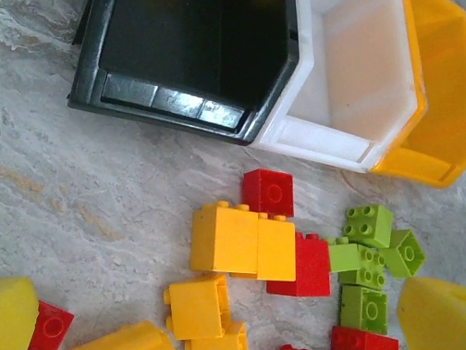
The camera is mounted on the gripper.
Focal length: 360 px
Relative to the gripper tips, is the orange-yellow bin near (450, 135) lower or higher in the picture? Higher
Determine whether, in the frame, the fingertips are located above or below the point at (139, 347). Above
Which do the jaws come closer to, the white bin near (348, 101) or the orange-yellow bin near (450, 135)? The white bin
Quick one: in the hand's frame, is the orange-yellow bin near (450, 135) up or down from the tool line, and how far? 6.0 cm down
